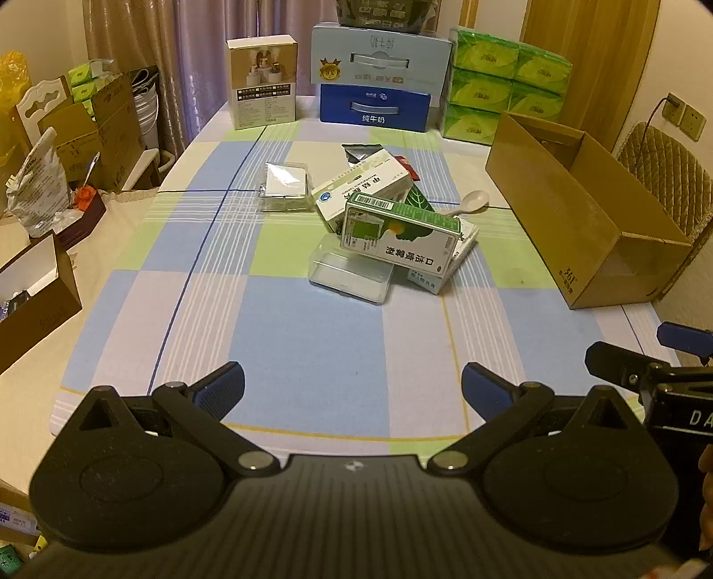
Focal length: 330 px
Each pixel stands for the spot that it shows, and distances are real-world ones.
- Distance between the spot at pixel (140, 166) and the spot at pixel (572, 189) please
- ~147.6 cm
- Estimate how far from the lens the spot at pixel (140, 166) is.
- Roughly 113.7 cm.
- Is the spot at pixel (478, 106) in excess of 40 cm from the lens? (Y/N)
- Y.
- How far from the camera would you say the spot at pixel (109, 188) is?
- That's 94.3 cm.
